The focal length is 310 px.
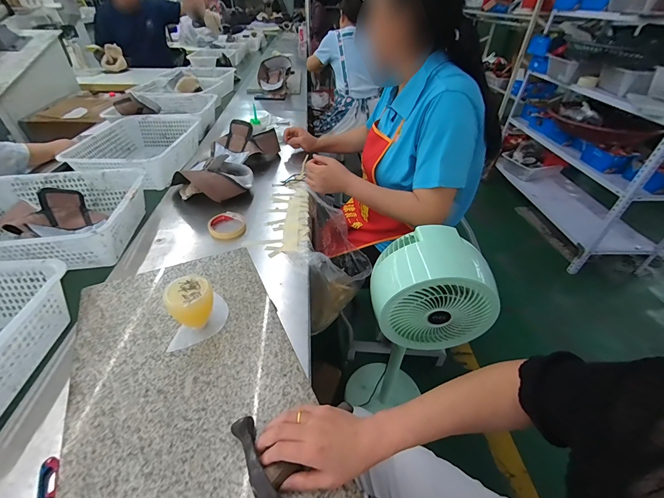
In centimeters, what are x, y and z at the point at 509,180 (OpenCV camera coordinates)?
(145.3, -56.3, 253.4)

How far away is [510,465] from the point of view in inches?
41.10

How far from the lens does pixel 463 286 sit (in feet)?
1.829

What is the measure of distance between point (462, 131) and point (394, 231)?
1.069ft

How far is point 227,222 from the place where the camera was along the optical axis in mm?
785

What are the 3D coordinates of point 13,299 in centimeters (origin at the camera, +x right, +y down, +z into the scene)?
(-58.1, 9.2, 55.9)

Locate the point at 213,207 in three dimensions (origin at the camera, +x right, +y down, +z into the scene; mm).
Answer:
(-322, -114, 835)

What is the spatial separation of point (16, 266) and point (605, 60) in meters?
2.516

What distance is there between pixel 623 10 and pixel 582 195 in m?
1.097

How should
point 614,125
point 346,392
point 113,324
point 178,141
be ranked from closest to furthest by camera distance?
point 113,324 → point 178,141 → point 346,392 → point 614,125

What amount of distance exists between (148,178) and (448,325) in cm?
89.1

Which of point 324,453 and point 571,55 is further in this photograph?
point 571,55

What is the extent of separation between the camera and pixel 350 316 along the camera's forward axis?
5.023 ft

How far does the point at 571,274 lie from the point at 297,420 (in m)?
2.040

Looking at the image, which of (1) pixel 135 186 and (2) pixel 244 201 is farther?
(2) pixel 244 201

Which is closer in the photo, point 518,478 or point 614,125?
point 518,478

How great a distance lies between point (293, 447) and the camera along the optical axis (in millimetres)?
343

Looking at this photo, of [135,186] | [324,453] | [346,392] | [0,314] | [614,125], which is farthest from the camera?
[614,125]

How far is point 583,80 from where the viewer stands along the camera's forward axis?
76.24 inches

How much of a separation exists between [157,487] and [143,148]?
3.920 feet

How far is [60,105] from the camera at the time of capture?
161.6 cm

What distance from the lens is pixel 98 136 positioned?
1.034 meters

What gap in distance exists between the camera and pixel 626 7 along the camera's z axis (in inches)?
67.79
